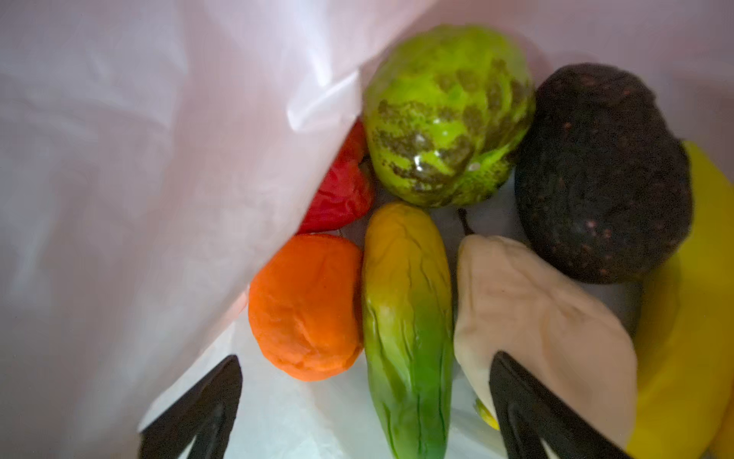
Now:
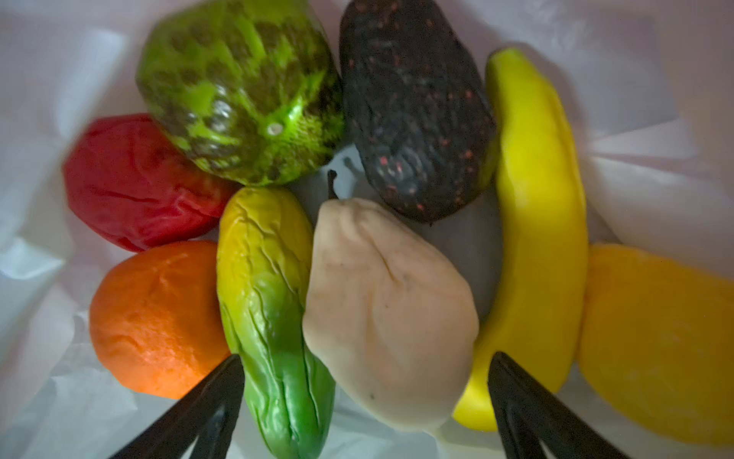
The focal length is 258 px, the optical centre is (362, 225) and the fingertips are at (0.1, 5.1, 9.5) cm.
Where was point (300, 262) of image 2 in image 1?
[447, 285]
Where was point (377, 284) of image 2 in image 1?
[549, 312]
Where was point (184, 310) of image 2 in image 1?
[341, 301]
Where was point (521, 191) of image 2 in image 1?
[690, 269]
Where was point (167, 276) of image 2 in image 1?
[331, 266]
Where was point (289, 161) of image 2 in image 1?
[465, 193]
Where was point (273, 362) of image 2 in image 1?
[414, 373]
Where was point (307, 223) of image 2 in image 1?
[444, 248]
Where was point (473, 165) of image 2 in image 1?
[670, 250]
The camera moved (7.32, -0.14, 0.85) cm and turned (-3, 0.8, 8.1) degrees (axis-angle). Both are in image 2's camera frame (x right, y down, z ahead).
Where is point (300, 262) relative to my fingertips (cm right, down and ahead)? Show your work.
Match in image 1: (447, 285)
Lens distortion: small
With the camera's turn undone = (447, 285) rotated by (3, -0.8, -8.1) degrees = (449, 259)
Parallax in x = 449 - 300 = 149 px
Pixels from centre = 449 - 362 = 87 px
Depth = (focal length * move right - pixels from centre * move ahead) / parallax = (258 * 7.32 - 87 * 0.85) / 149 = (1888.56 - 73.95) / 149 = 1814.61 / 149 = 12.2 cm
Right of the camera ≈ -2.9 cm
Down from the camera ≈ 1.6 cm
Offset = (right, down, depth) - fingertips = (-2.9, 1.6, 12.2) - (0.1, 5.1, 9.5) = (-3.0, -3.5, 2.7) cm
Is that point where the fingertips would close? no
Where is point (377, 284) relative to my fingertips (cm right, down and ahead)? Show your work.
Match in image 1: (549, 312)
Lens distortion: small
With the camera's turn undone = (549, 312) rotated by (3, -0.8, -8.1) degrees = (550, 270)
Parallax in x = 550 - 377 = 173 px
Pixels from centre = 550 - 362 = 188 px
Depth = (focal length * move right - pixels from centre * move ahead) / parallax = (258 * 7.32 - 188 * 0.85) / 173 = (1888.56 - 159.8) / 173 = 1728.76 / 173 = 10.0 cm
Right of the camera ≈ 0.6 cm
Down from the camera ≈ 2.1 cm
Offset = (right, down, depth) - fingertips = (0.6, 2.1, 10.0) - (0.1, 5.1, 9.5) = (0.5, -3.0, 0.5) cm
Is that point where the fingertips would close? no
